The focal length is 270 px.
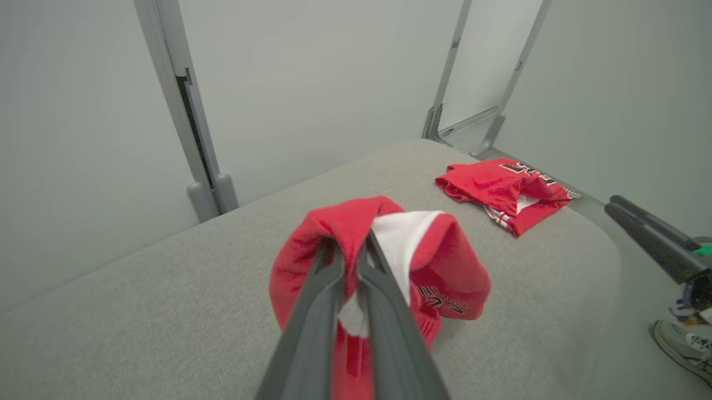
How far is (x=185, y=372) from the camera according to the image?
25.5cm

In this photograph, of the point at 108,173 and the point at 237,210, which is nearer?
the point at 237,210

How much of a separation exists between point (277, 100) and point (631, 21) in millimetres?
1105

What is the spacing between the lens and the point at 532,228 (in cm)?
46.2

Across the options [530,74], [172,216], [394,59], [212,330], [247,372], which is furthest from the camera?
[530,74]

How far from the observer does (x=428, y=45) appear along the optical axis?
0.98 meters

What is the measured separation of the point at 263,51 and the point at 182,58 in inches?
6.83

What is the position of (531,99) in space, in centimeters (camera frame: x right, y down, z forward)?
(72.5, -46.8, 110.2)

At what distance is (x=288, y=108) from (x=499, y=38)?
1.18 m

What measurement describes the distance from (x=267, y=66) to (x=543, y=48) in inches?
40.81

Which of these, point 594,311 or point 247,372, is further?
point 594,311

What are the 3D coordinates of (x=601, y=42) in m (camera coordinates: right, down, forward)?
(0.821, -0.572, 0.862)

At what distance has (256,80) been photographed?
2.094ft

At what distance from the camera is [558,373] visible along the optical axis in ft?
0.96

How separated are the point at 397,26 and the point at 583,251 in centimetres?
79.3

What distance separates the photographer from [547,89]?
1.04 metres

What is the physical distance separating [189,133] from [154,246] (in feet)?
1.10

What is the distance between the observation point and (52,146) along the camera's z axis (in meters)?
0.45

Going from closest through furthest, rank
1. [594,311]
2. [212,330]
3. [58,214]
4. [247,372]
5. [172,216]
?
[247,372]
[212,330]
[594,311]
[58,214]
[172,216]

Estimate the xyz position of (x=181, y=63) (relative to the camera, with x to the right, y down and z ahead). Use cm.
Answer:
(-34.1, -29.3, 52.0)

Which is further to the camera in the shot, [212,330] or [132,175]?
[132,175]

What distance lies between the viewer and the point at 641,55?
31.13 inches

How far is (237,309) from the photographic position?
1.007 feet
